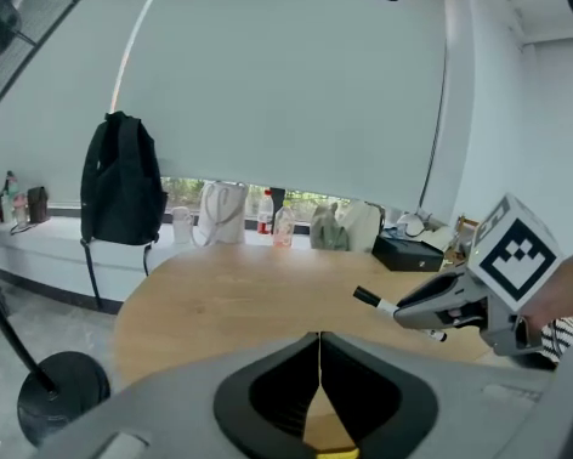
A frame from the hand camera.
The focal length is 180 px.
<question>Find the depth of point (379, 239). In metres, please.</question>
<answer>0.628 m.</answer>
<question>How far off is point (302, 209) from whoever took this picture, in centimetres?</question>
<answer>107.7 cm.</answer>
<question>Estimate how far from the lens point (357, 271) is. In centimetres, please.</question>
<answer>51.1 cm.</answer>
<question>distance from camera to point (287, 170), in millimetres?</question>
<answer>854 mm.</answer>
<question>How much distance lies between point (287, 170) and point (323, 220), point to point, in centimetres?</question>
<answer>30.0 cm.</answer>
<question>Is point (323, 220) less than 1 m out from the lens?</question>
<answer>Yes.</answer>
